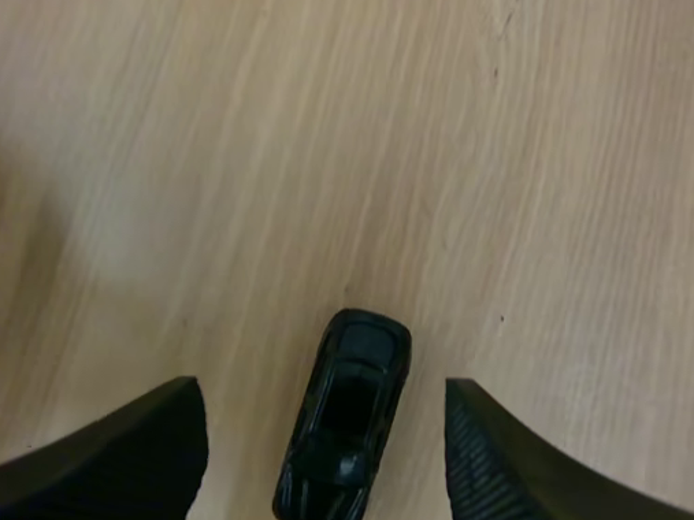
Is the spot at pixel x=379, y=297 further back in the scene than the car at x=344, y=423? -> Yes
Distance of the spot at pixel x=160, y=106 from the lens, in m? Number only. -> 0.188
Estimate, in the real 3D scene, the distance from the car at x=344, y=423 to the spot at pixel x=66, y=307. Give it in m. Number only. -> 0.100
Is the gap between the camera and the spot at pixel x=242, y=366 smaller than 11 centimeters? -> No
